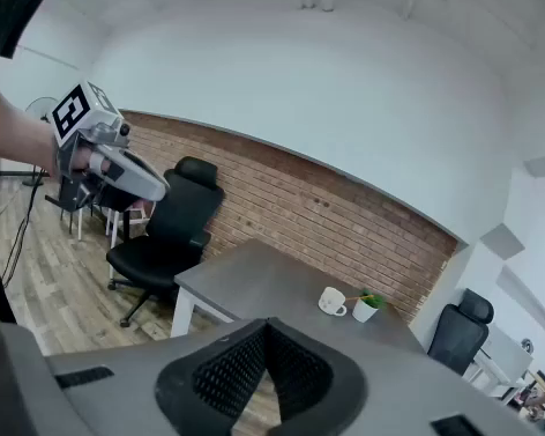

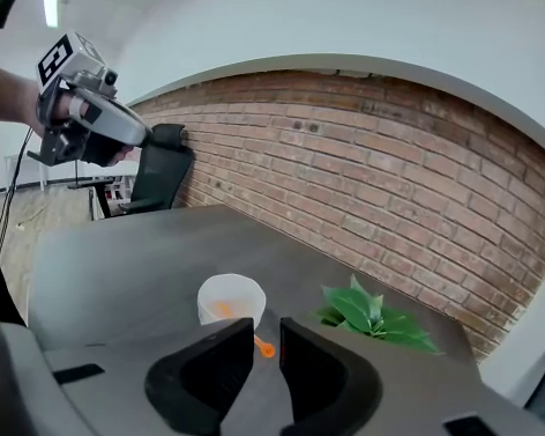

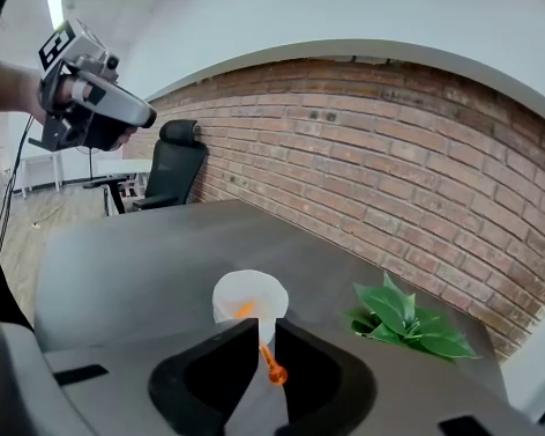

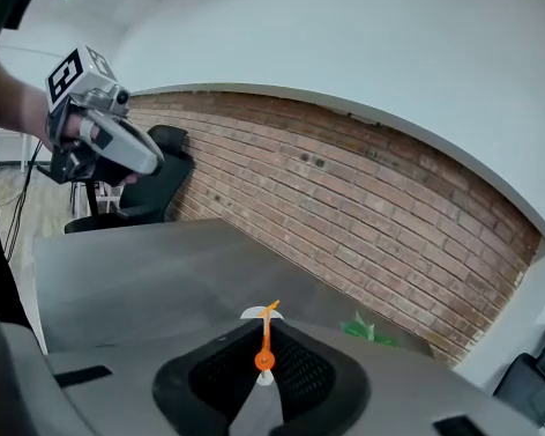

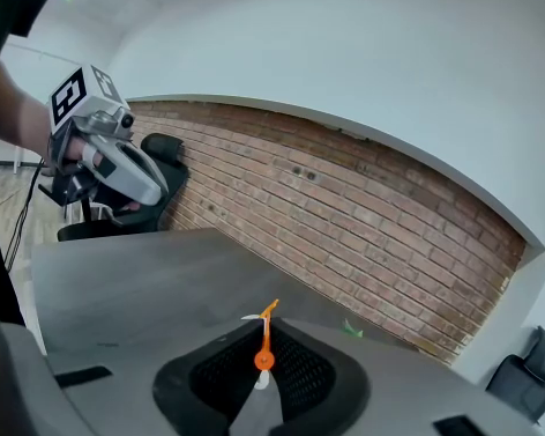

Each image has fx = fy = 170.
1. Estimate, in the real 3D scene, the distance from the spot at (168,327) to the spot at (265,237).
The distance is about 0.59 metres.
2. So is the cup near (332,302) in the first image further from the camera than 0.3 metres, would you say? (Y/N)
Y
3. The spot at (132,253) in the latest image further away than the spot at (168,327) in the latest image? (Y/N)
Y
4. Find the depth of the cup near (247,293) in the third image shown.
About 0.26 metres.
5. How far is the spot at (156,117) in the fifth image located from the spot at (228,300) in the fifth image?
Somewhere around 1.63 metres.
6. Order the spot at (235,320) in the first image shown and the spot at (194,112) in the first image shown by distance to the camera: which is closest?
It's the spot at (235,320) in the first image shown.
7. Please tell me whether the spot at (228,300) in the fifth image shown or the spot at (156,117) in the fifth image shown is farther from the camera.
Looks like the spot at (156,117) in the fifth image shown.
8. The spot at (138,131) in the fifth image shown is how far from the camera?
Depth: 1.39 metres.
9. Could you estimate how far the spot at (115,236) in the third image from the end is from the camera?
That's 0.38 metres.
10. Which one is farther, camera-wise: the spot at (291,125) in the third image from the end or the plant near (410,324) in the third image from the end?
The spot at (291,125) in the third image from the end lies farther out.
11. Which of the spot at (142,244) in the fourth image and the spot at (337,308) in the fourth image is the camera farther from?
The farther one is the spot at (337,308) in the fourth image.
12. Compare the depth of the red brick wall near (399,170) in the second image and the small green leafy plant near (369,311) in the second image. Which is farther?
The more distant is the red brick wall.
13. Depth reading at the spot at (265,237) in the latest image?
0.84 metres.
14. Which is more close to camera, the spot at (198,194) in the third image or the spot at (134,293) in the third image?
The spot at (134,293) in the third image is nearer the lens.
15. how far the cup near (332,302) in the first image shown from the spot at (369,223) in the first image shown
0.70 metres or so.
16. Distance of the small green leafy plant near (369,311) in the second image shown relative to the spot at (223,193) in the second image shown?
The distance is about 0.88 metres.
